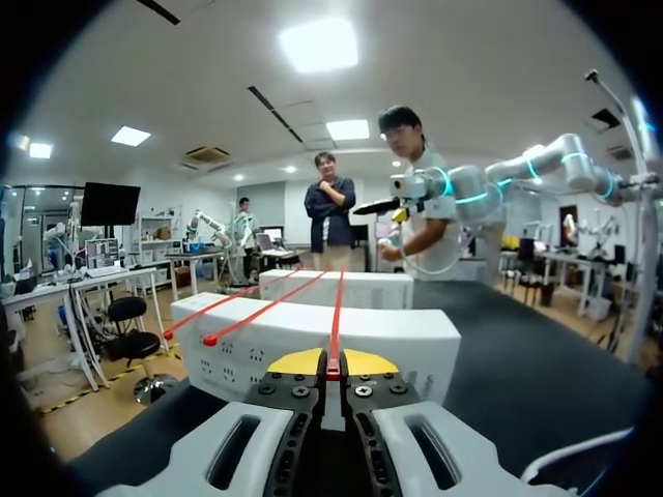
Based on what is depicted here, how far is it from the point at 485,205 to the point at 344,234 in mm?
1477

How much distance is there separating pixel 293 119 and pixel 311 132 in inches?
19.53

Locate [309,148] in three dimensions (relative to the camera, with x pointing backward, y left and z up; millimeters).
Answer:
(-3755, 511, 2021)

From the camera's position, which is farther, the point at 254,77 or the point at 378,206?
the point at 254,77

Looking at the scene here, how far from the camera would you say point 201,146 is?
294.3cm

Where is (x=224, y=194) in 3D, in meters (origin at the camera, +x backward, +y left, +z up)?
(-5.488, 3.185, 1.761)

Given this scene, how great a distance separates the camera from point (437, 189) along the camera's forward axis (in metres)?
0.591

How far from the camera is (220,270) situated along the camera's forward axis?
14.728 feet

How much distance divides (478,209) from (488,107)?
8.957 ft

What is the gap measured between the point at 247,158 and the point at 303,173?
148.3 centimetres

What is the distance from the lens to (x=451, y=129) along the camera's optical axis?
2712 millimetres

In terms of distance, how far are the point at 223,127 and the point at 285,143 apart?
47.59 inches

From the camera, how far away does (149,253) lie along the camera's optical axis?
3.132 m

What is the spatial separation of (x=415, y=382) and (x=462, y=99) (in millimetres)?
3040

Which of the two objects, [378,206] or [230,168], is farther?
[230,168]

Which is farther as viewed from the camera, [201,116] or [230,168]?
[230,168]

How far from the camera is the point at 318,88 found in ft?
6.371

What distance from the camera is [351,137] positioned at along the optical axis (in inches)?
126.92

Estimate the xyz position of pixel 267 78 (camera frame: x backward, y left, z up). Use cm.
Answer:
(-163.4, 71.2, 184.7)

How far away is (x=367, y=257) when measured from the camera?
508.8 cm

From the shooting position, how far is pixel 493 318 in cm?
40.3

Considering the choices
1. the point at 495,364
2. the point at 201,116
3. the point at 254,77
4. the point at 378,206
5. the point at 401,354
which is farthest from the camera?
the point at 201,116

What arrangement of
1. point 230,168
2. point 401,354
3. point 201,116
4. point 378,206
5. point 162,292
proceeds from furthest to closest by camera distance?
point 230,168 → point 162,292 → point 201,116 → point 378,206 → point 401,354
